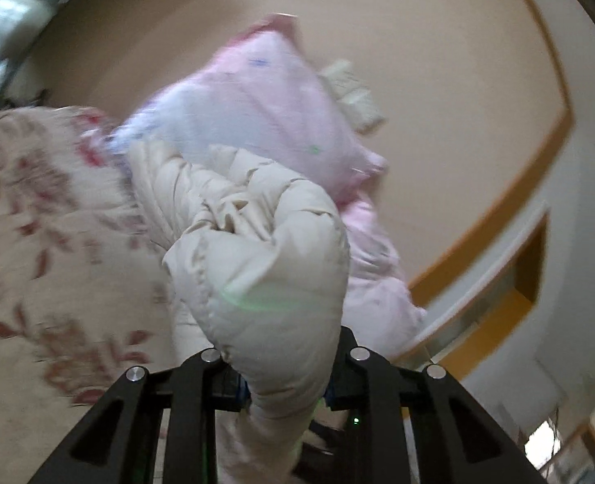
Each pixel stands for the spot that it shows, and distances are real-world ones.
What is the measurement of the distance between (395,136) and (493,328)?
1.824 m

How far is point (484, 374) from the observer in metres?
1.498

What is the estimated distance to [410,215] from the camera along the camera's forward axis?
672 mm

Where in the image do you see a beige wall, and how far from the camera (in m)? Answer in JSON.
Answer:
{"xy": [451, 99], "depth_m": 0.540}

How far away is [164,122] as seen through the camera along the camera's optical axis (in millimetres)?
333

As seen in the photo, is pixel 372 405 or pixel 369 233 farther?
pixel 369 233

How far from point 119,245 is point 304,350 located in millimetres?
283

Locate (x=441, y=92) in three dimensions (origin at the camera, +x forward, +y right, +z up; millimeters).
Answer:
(530, 409, 415)

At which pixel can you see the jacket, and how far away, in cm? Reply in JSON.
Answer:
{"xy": [264, 272], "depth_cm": 6.0}

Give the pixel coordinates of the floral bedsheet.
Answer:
(21,223)

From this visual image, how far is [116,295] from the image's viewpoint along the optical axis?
200 mm

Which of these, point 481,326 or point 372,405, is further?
point 481,326

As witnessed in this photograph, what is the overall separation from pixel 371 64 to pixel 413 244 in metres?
0.522

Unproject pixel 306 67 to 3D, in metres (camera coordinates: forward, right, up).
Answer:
(0.400, 0.021, 0.335)

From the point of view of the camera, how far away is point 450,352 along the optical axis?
5.200 feet

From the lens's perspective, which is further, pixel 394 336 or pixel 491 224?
pixel 491 224

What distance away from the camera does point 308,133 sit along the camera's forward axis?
16.99 inches

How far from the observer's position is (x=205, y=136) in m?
0.364

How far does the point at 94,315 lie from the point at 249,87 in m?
0.403

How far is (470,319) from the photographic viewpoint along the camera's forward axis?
1.518 metres
